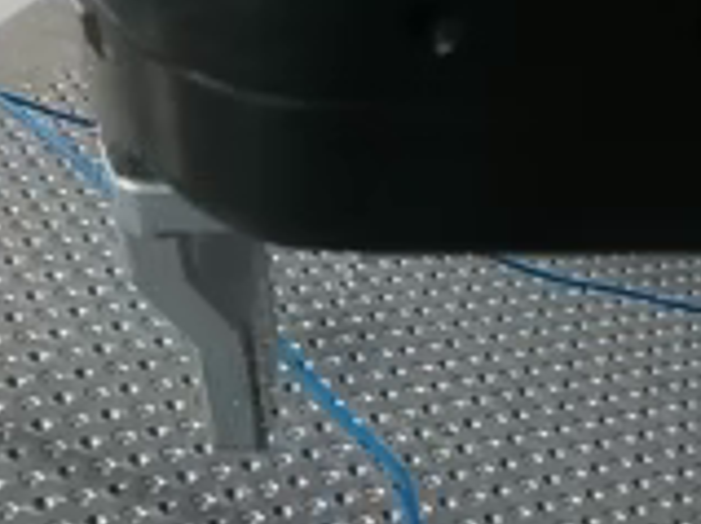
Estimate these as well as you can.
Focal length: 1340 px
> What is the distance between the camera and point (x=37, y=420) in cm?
I'd estimate 52.3 cm.
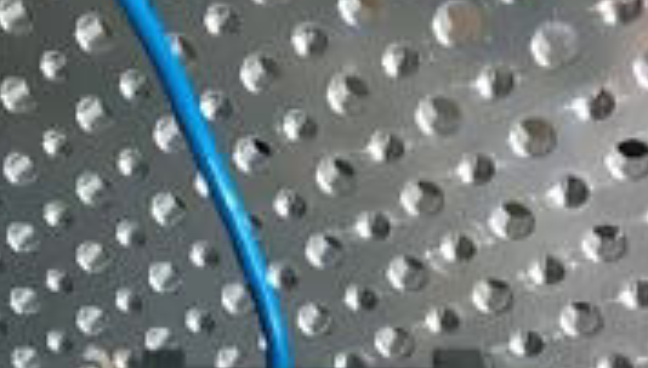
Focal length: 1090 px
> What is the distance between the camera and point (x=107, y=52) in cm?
I'd estimate 25.1 cm.
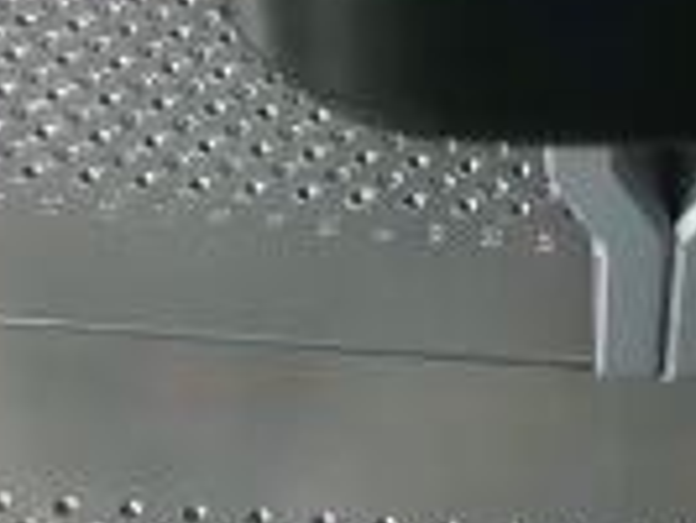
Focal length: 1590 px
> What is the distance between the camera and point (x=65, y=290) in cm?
I'd estimate 56.9 cm.
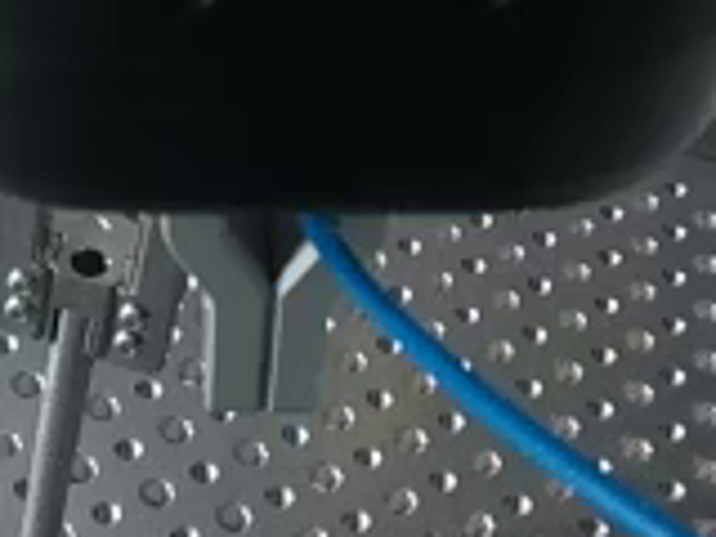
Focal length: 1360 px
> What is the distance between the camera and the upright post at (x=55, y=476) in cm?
I'd estimate 25.8 cm.
